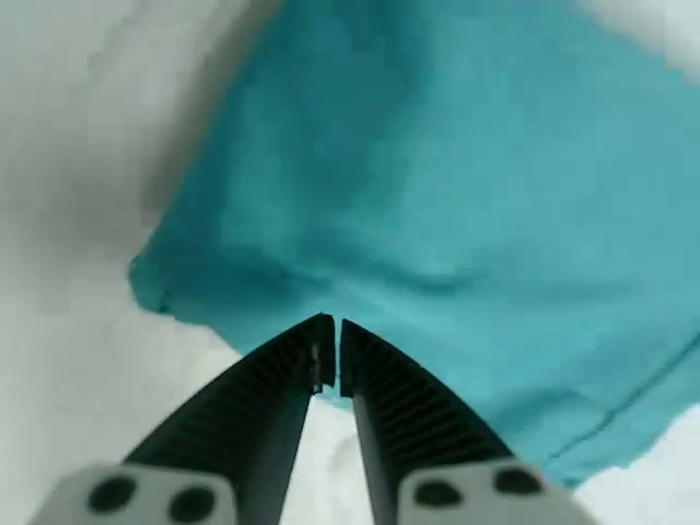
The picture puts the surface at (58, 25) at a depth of 15.2 cm.
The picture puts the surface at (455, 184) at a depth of 16.9 cm.
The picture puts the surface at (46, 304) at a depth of 18.7 cm.
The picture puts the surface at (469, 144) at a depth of 16.4 cm.
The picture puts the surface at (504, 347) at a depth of 19.2 cm.
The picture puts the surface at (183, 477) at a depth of 7.3 cm.
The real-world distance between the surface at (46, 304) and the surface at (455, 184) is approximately 15.8 cm.
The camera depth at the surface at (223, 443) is 8.7 cm.
